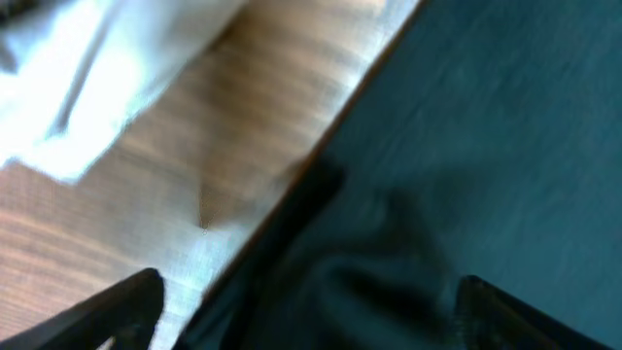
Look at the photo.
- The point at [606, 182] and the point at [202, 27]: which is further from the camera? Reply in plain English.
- The farther one is the point at [606, 182].
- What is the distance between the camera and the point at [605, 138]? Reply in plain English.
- About 0.108m from the camera.
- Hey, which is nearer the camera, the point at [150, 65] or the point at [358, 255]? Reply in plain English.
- Pretty sure it's the point at [150, 65].
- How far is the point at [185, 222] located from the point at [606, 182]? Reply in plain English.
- approx 0.153m
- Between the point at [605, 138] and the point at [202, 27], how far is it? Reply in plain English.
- I get 0.134m.
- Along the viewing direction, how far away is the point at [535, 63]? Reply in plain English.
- Estimated at 0.102m.
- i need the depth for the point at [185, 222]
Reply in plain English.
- Around 0.116m.
